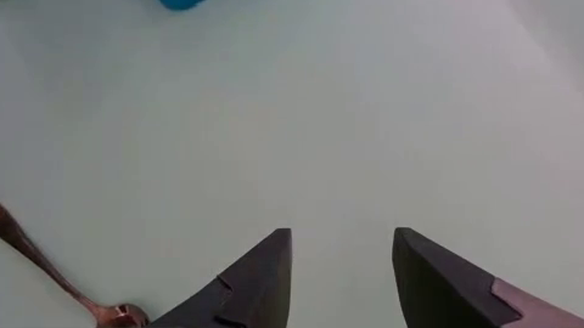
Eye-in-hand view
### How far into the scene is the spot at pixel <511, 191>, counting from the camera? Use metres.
0.243 metres

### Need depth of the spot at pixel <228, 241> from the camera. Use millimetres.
256 millimetres

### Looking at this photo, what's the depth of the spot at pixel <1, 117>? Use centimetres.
30.7 centimetres

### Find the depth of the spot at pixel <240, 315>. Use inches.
2.4 inches

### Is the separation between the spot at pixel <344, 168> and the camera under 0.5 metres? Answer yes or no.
Yes

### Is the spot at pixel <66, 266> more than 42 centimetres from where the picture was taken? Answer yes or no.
No

